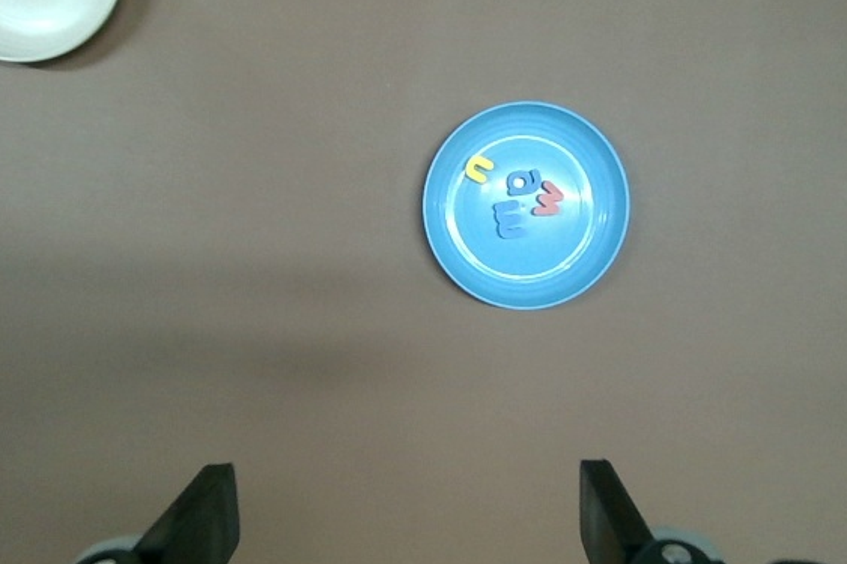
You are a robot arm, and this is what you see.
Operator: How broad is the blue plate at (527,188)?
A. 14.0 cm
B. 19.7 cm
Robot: B
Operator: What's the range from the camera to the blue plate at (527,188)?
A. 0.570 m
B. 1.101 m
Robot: A
